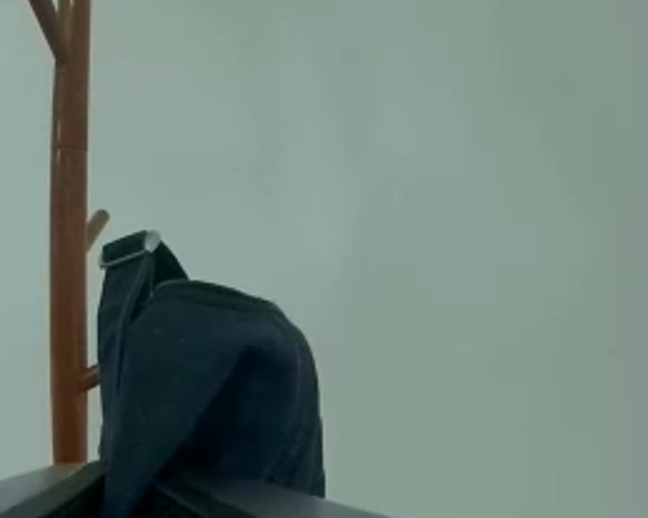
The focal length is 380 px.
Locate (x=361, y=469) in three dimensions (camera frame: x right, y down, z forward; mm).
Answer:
(95, 389, 711)

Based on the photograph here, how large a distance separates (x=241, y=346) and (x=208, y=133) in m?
0.788

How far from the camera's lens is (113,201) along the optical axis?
26.24 inches

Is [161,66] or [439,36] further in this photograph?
[161,66]

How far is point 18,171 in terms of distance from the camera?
539mm

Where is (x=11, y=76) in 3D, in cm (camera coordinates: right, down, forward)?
(-57.1, -38.7, 52.4)

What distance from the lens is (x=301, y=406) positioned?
0.381 ft

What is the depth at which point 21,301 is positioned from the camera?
54.2 cm

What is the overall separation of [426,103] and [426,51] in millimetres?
87

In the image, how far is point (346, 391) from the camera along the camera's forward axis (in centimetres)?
75.1

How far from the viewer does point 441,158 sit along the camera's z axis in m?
0.629

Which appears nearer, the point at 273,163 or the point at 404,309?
the point at 404,309

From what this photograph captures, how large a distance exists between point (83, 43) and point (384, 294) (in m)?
0.596

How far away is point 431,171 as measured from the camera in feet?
2.109

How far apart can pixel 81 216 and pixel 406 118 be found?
0.565 meters

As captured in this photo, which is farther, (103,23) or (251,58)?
(251,58)

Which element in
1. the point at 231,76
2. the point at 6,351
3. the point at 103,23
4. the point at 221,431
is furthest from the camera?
the point at 231,76

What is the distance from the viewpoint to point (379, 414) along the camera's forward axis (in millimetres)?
699

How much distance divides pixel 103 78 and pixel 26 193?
0.994ft

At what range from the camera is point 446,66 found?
0.609 metres

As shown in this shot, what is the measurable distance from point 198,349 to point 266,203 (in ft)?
2.667

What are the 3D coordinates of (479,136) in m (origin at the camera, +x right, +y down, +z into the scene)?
(0.233, -0.172, 0.585)

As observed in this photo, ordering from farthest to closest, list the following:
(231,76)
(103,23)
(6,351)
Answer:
1. (231,76)
2. (103,23)
3. (6,351)
